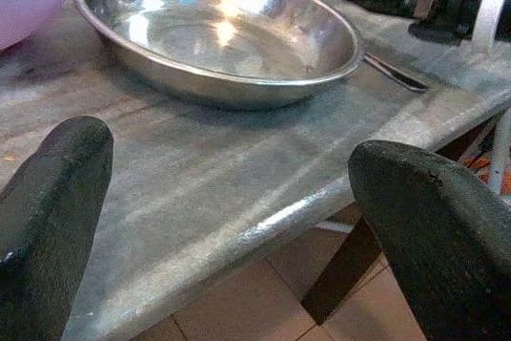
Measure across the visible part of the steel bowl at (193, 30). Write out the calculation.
True size ≈ 13.8 cm
Edges: (77, 7), (358, 63)
Size in pixels = sqrt((358 - 77)^2 + (63 - 7)^2) = 287 px
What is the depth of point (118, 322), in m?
0.104
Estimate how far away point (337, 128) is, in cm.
19.4
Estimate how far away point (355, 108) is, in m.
0.212
